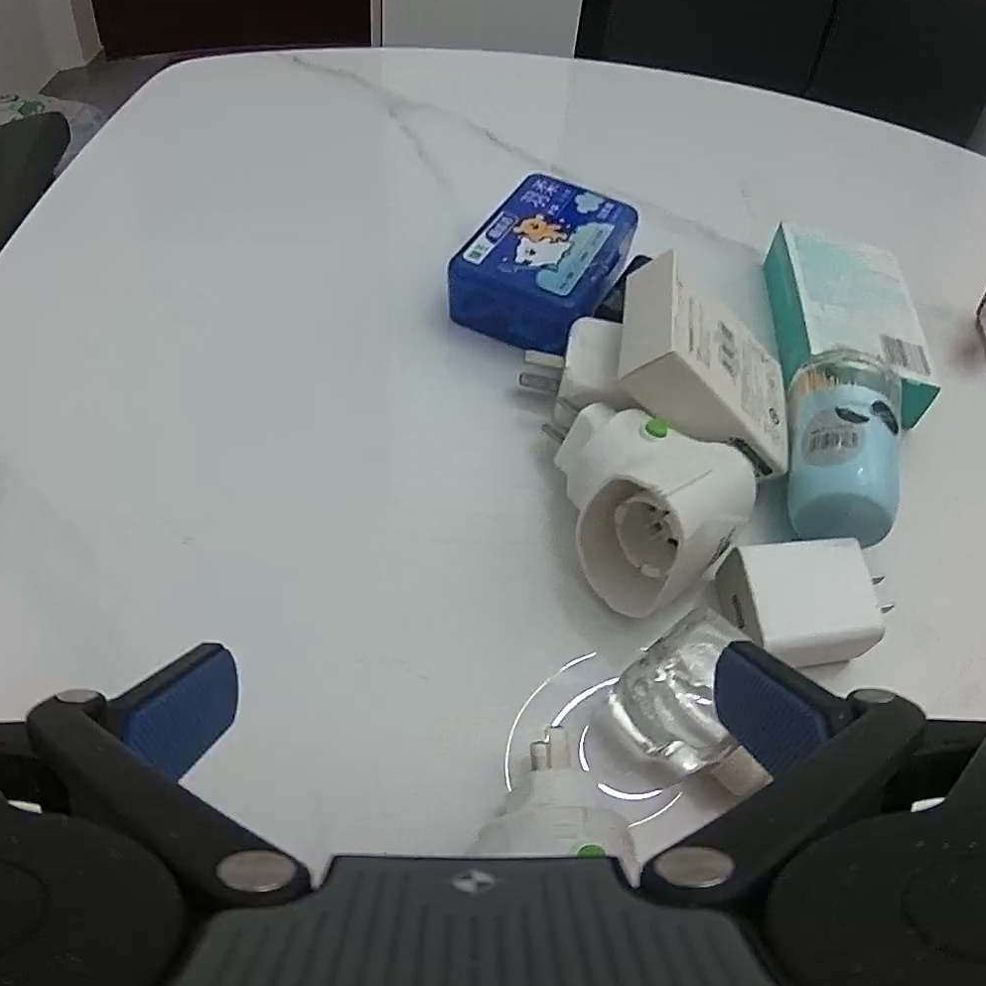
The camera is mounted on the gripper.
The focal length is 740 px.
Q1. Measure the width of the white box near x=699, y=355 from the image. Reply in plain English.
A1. Around 3.4 in, I'd say.

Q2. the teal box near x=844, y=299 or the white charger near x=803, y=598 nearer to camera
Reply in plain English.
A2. I'd say the white charger.

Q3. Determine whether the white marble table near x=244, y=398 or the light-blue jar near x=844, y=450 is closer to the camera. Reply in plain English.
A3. The light-blue jar, it seems.

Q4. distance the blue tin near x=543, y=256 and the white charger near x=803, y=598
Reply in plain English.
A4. It comes to 6.8 in.

